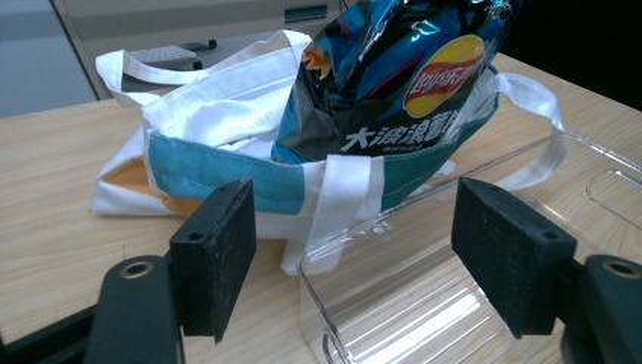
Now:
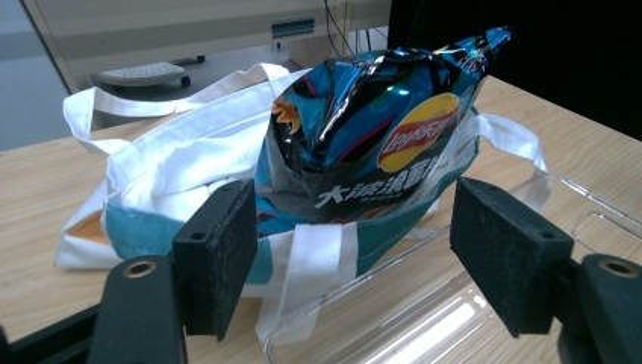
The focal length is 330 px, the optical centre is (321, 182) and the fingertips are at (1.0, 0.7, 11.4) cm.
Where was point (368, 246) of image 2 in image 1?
[393, 183]
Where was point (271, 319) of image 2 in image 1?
[297, 255]
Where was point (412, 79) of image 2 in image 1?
[441, 16]
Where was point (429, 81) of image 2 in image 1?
[457, 20]
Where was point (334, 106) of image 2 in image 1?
[368, 38]
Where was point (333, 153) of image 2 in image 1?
[364, 89]
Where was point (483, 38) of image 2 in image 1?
out of view
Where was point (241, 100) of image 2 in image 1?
[264, 64]
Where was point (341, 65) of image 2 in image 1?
[377, 1]
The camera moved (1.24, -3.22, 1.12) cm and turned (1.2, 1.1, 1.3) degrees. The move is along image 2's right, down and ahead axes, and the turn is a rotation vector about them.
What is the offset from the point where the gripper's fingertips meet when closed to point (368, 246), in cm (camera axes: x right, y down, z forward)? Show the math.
Same point in image 1: (393, 183)
Lens distortion: small
Without the rotation = (393, 183) rotated by (-1.2, -1.1, -1.3) degrees = (386, 188)
Parallax in y = 188 − 246 = -58 px
Pixels from centre = 188 − 182 = 6 px
Depth = (focal length × move down − pixels from centre × move ahead) / parallax = (330 × (-3.22) − 6 × 1.12) / (-58) = (-1062.6 − 6.72) / (-58) = -1069.32 / (-58) = 18.4 cm
Right of the camera = (x − centre x) × depth / focal length = (368 − 321) × 18.4 / 330 = 2.6 cm
Down from the camera = (y − centre y) × depth / focal length = (246 − 182) × 18.4 / 330 = 3.6 cm
From the fingertips = (right, down, depth) − fingertips = (2.6, 3.6, 18.4) − (1.0, 0.7, 11.4) = (1.6, 2.9, 7.0) cm
Between the fingers? no
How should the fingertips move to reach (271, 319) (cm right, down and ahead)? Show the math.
Same point in image 1: (297, 255)
Lens distortion: small
Without the rotation = (297, 255) rotated by (-1.2, -1.1, -1.3) degrees = (292, 263)
Parallax in y = 263 − 319 = -56 px
Pixels from centre = 263 − 182 = 81 px
Depth = (focal length × move down − pixels from centre × move ahead) / parallax = (330 × (-3.22) − 81 × 1.12) / (-56) = (-1062.6 − 90.72) / (-56) = -1153.32 / (-56) = 20.6 cm
Right of the camera = (x − centre x) × depth / focal length = (271 − 321) × 20.6 / 330 = -3.1 cm
Down from the camera = (y − centre y) × depth / focal length = (319 − 182) × 20.6 / 330 = 8.6 cm
From the fingertips = (right, down, depth) − fingertips = (-3.1, 8.6, 20.6) − (1.0, 0.7, 11.4) = (-4.1, 7.9, 9.2) cm
Between the fingers? no
